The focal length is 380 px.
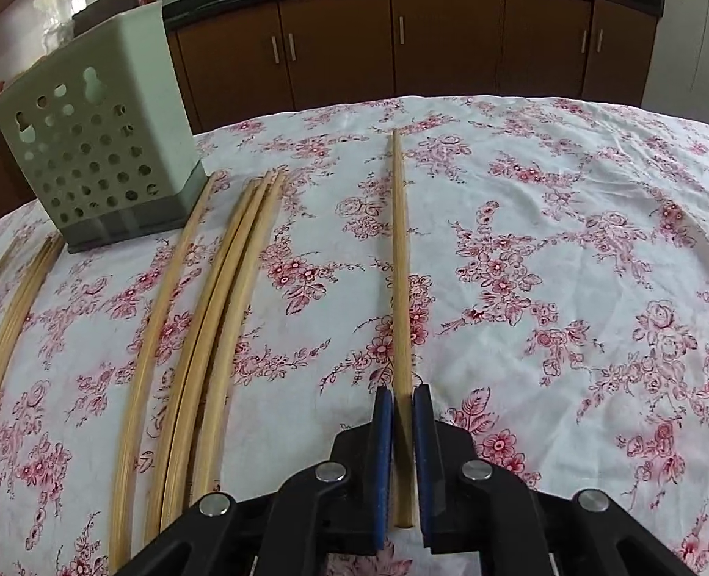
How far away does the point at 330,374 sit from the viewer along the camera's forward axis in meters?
0.142

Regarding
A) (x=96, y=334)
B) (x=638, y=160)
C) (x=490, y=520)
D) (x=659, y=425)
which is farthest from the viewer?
(x=638, y=160)

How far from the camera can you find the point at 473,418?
0.398 feet

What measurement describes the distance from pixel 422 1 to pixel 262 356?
1.355 m

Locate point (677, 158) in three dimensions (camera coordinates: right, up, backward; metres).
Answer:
(0.302, 0.132, -0.246)

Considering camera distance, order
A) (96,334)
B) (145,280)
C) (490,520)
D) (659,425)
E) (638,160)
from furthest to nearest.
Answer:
(638,160)
(145,280)
(96,334)
(659,425)
(490,520)

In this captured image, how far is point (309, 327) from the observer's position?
159 millimetres

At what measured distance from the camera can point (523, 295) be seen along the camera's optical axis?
0.156m

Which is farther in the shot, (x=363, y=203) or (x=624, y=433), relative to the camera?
(x=363, y=203)

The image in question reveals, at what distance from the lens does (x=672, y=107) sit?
102.5 centimetres

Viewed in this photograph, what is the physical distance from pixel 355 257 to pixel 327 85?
128.0cm

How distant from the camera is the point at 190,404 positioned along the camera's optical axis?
0.135m

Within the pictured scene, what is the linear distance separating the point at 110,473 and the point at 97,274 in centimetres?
14.2

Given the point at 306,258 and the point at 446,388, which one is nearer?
the point at 446,388

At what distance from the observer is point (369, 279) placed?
0.175 meters

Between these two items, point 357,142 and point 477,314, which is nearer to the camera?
point 477,314

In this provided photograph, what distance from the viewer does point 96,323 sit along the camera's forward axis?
0.588ft

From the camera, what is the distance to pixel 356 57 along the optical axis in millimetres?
1162

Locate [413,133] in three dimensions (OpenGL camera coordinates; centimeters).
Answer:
(4.4, 12.4, -28.1)

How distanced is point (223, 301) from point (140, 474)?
89mm

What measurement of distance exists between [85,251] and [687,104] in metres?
1.828

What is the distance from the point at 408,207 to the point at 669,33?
1750 mm

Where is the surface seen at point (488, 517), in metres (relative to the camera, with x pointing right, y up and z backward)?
(0.024, -0.043, -0.057)
